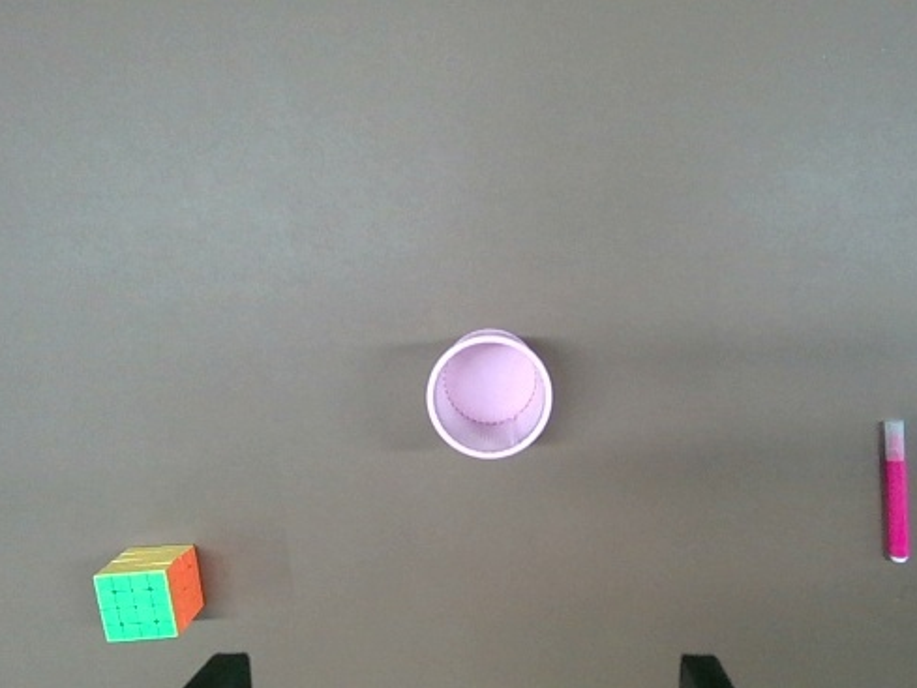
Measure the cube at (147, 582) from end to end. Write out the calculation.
Actual size ≈ 7.6 cm
Edges: (145, 548), (152, 638)
Size in the image = √((152 − 145)² + (638 − 548)²) = 90 px
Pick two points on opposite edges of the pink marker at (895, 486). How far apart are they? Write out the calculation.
Actual size ≈ 13.0 cm
Edges: (893, 420), (898, 561)
Size in the image = √((898 − 893)² + (561 − 420)²) = 141 px
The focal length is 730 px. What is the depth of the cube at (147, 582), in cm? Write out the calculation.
Depth = focal length × actual size ÷ size in the image = 730 × 7.6 ÷ 90 = 61.6 cm
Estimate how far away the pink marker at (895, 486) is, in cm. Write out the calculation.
Depth = focal length × actual size ÷ size in the image = 730 × 13.0 ÷ 141 = 67.3 cm
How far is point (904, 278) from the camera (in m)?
0.610
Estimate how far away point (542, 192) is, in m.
0.588
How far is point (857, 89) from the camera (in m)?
0.577
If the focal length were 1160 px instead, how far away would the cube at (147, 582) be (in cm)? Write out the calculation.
Depth = focal length × actual size ÷ size in the image = 1160 × 7.6 ÷ 90 = 98.0 cm
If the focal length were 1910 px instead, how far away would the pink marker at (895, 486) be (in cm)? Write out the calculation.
Depth = focal length × actual size ÷ size in the image = 1910 × 13.0 ÷ 141 = 176.1 cm
